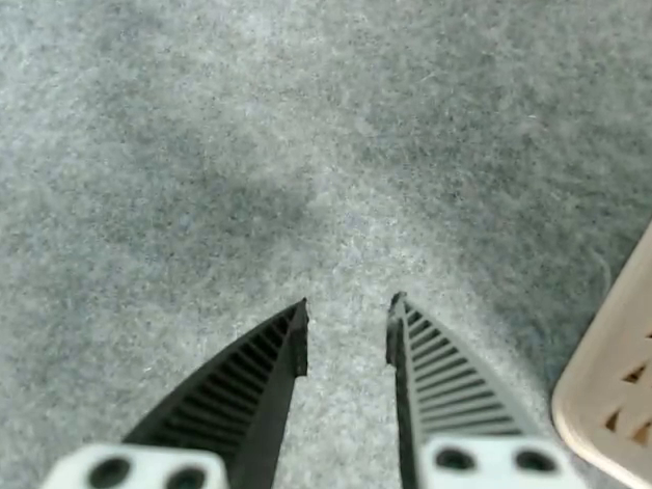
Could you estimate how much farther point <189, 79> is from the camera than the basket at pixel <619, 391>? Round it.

Roughly 2 inches.

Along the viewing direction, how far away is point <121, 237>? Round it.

Roughly 7 inches.

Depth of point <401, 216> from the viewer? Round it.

Roughly 7 inches.

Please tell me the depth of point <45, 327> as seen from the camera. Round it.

Roughly 7 inches.

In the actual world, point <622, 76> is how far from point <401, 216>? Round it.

Roughly 4 inches.

